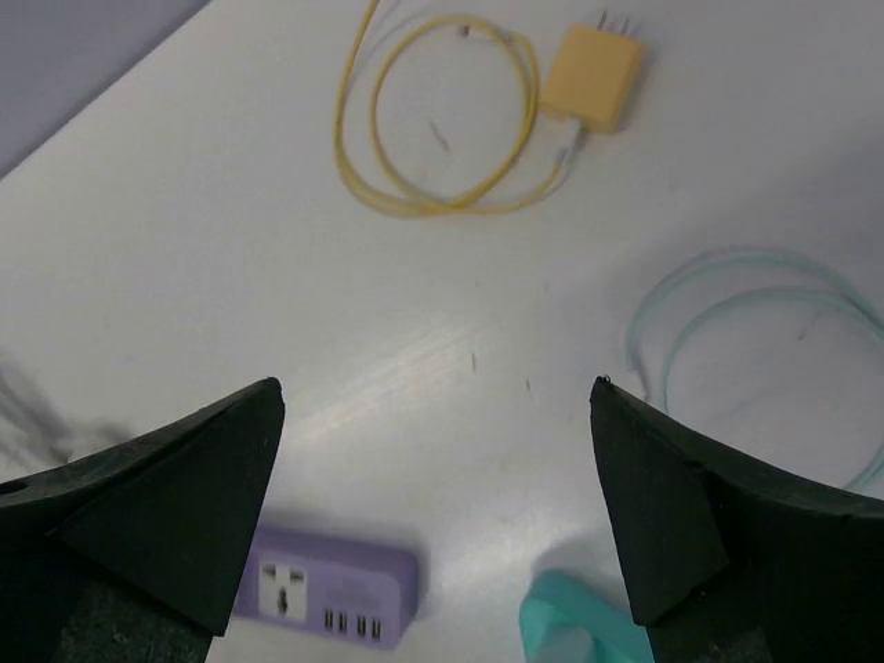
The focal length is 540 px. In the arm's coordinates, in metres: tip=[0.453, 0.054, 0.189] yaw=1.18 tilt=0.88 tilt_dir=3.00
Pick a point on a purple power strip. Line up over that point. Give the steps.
Purple power strip: pixel (336, 587)
Going straight down, the gripper lands at: (533, 351)
Error right in the picture ~ -0.113 m
Error up in the picture ~ -0.143 m
Picture right, in the arm's axes = (cos(yaw), sin(yaw)) = (cos(1.18), sin(1.18)) = (0.381, 0.925)
Picture up, in the arm's axes = (-sin(yaw), cos(yaw)) = (-0.925, 0.381)
Move = error right * picture right + error up * picture up = -0.113 * (0.381, 0.925) + (-0.143) * (-0.925, 0.381) = (0.089, -0.159) m
Target = tip + move = (0.453, 0.054) + (0.089, -0.159) = (0.542, -0.105) m
Distance to move = sqrt(0.089**2 + (-0.159)**2) = 0.182 m
Lined up before the move (within 0.02 m)? 0.182 >= 0.02, so no
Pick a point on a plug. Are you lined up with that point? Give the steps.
Plug: pixel (594, 72)
Going straight down, the gripper lands at: (533, 351)
Error right in the picture ~ 0.035 m
Error up in the picture ~ 0.145 m
Picture right, in the arm's axes = (cos(yaw), sin(yaw)) = (cos(1.18), sin(1.18)) = (0.381, 0.925)
Picture up, in the arm's axes = (-sin(yaw), cos(yaw)) = (-0.925, 0.381)
Move = error right * picture right + error up * picture up = 0.035 * (0.381, 0.925) + 0.145 * (-0.925, 0.381) = (-0.121, 0.088) m
Target = tip + move = (0.453, 0.054) + (-0.121, 0.088) = (0.332, 0.142) m
Distance to move = sqrt((-0.121)**2 + 0.088**2) = 0.150 m
Lined up (within 0.02 m)? 0.150 >= 0.02, so no
